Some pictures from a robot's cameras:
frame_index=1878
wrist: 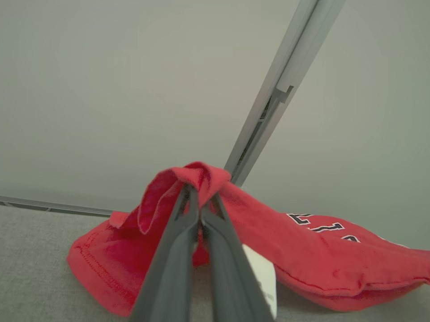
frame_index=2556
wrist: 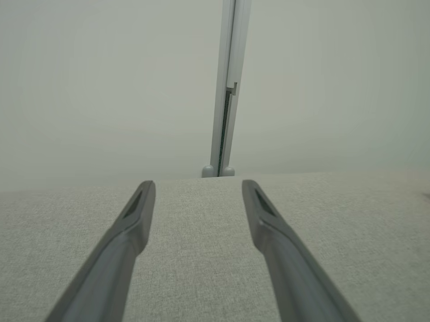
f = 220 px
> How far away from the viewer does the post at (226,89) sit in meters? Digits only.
0.649
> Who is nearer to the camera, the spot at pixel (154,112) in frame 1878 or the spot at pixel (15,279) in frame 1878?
spot at pixel (15,279) in frame 1878
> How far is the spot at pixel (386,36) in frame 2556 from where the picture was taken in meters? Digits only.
0.663
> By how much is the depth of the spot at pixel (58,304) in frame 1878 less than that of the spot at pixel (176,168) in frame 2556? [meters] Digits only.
0.581
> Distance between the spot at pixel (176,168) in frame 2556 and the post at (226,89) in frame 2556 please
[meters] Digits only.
0.290
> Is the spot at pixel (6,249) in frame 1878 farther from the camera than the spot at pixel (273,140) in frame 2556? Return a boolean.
False
